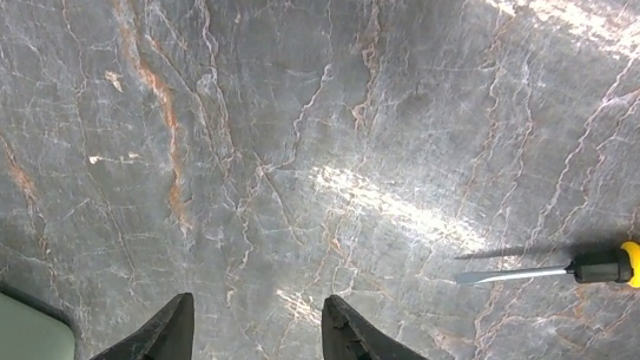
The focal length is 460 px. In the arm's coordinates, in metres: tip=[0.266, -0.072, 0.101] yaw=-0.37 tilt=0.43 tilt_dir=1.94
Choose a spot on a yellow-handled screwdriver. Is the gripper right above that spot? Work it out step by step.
Yellow-handled screwdriver: pixel (566, 270)
Where the gripper would land: (313, 188)
Offset right in the image ≈ 0.116 m
Offset up in the image ≈ -0.024 m
Image right, in the arm's axes = (cos(yaw), sin(yaw)) = (cos(-0.37), sin(-0.37)) = (0.932, -0.362)
Image up, in the arm's axes = (-sin(yaw), cos(yaw)) = (0.362, 0.932)
Move = offset right * image right + offset up * image up = 0.116 * (0.932, -0.362) + (-0.024) * (0.362, 0.932) = (0.099, -0.064) m
Goal = tip + move = (0.266, -0.072) + (0.099, -0.064) = (0.365, -0.136) m
Length of the move = sqrt(0.099^2 + (-0.064)^2) = 0.118 m
Lined up (within 0.02 m)? 0.118 >= 0.02, so no
